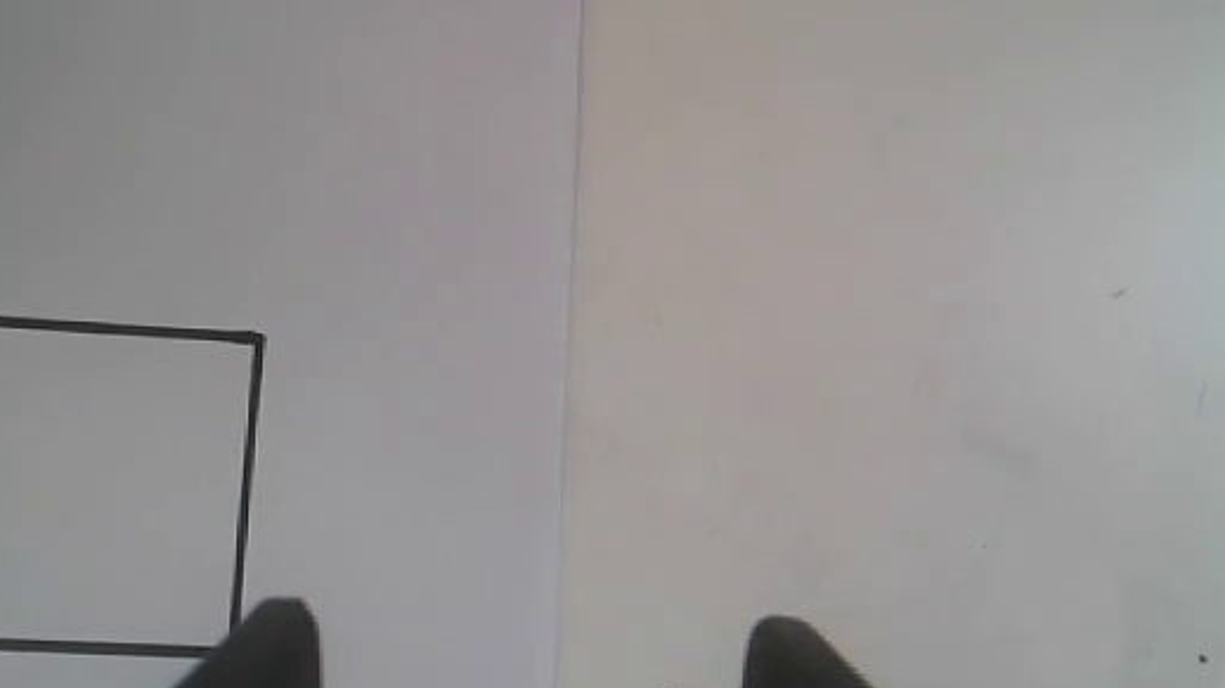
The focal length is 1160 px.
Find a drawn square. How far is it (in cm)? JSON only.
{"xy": [81, 490], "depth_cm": 30.1}
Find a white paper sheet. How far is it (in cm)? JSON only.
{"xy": [412, 161], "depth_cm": 32.8}
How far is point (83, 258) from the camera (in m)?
0.318
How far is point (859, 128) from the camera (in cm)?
33.4
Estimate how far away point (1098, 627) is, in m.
0.301
